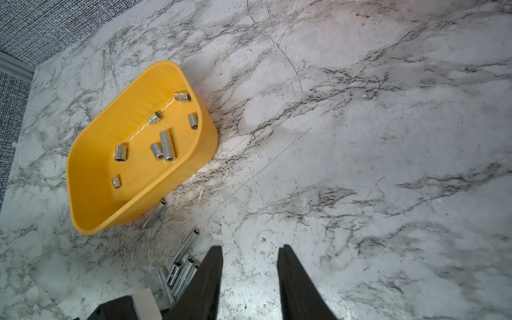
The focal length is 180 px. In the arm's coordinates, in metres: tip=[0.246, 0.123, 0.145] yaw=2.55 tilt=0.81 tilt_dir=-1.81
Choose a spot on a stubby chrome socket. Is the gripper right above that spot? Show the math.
Stubby chrome socket: at (121, 149)
Where the gripper would land: (289, 233)
Gap right in the picture ≈ -0.292 m
Gap up in the picture ≈ 0.122 m
Picture right, in the arm's axes = (cos(yaw), sin(yaw)) = (cos(2.55), sin(2.55)) = (-0.830, 0.558)
Picture up, in the arm's axes = (-sin(yaw), cos(yaw)) = (-0.558, -0.830)
Move = gap right × picture right + gap up × picture up = -0.292 × (-0.830, 0.558) + 0.122 × (-0.558, -0.830) = (0.174, -0.264) m
Goal = tip + move = (0.246, 0.123) + (0.174, -0.264) = (0.420, -0.141) m
Length of the move = √(0.174² + (-0.264)²) = 0.316 m
Lined up (within 0.02 m)? 0.316 ≥ 0.02, so no
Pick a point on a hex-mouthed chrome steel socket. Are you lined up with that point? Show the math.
Hex-mouthed chrome steel socket: at (157, 150)
Where the gripper would land: (289, 233)
Gap right in the picture ≈ -0.205 m
Gap up in the picture ≈ 0.112 m
Picture right, in the arm's axes = (cos(yaw), sin(yaw)) = (cos(2.55), sin(2.55)) = (-0.830, 0.558)
Picture up, in the arm's axes = (-sin(yaw), cos(yaw)) = (-0.558, -0.830)
Move = gap right × picture right + gap up × picture up = -0.205 × (-0.830, 0.558) + 0.112 × (-0.558, -0.830) = (0.108, -0.207) m
Goal = tip + move = (0.246, 0.123) + (0.108, -0.207) = (0.354, -0.084) m
Length of the move = √(0.108² + (-0.207)²) = 0.233 m
Lined up (within 0.02 m)? 0.233 ≥ 0.02, so no
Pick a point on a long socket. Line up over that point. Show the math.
Long socket: at (194, 232)
Where the gripper would land: (289, 233)
Gap right in the picture ≈ -0.131 m
Gap up in the picture ≈ -0.005 m
Picture right, in the arm's axes = (cos(yaw), sin(yaw)) = (cos(2.55), sin(2.55)) = (-0.830, 0.558)
Picture up, in the arm's axes = (-sin(yaw), cos(yaw)) = (-0.558, -0.830)
Move = gap right × picture right + gap up × picture up = -0.131 × (-0.830, 0.558) + (-0.005) × (-0.558, -0.830) = (0.112, -0.069) m
Goal = tip + move = (0.246, 0.123) + (0.112, -0.069) = (0.358, 0.054) m
Length of the move = √(0.112² + (-0.069)²) = 0.132 m
Lined up before the move (within 0.02 m)? 0.132 ≥ 0.02, so no
